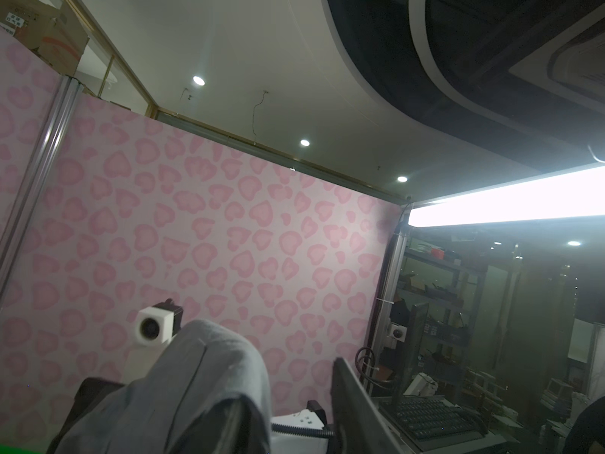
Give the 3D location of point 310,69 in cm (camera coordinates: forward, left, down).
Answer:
(207.4, -6.0, -119.9)

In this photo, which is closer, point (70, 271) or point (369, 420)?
point (369, 420)

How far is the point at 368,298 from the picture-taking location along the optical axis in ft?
2.66

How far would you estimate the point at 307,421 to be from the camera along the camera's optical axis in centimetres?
42.4

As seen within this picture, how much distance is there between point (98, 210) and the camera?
671mm

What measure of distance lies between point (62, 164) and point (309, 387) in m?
0.91

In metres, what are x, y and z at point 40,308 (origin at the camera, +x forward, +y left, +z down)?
(0.634, 0.694, 0.200)

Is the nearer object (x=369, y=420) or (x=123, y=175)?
(x=369, y=420)

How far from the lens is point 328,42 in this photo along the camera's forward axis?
69.91 inches

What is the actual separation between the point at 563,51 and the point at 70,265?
2.51 meters

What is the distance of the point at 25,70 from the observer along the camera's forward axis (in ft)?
1.81

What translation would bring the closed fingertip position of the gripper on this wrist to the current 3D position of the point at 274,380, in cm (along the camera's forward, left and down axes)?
(64.9, 7.9, 37.2)

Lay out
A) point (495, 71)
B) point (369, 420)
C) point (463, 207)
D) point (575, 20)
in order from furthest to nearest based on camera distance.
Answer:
point (495, 71), point (575, 20), point (463, 207), point (369, 420)

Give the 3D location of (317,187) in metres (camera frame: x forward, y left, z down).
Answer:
(0.802, -0.044, -0.115)

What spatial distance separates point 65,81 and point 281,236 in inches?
27.15

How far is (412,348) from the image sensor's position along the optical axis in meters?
0.68

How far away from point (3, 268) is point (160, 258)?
14.37 inches

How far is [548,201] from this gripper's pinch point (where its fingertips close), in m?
0.52

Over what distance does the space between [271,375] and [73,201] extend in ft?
2.35

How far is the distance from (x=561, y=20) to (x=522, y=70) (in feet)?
0.98

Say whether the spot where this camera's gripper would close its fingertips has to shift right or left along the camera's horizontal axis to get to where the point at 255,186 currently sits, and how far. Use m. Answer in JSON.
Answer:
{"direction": "left", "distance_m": 0.141}

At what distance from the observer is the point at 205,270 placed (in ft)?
2.37

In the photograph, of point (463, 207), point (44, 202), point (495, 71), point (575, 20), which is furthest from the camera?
point (495, 71)

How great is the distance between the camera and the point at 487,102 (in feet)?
6.37

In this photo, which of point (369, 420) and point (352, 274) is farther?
point (352, 274)

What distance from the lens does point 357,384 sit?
7.8 centimetres

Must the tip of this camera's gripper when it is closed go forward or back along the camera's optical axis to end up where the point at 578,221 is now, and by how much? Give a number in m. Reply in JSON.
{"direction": "forward", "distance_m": 0.297}
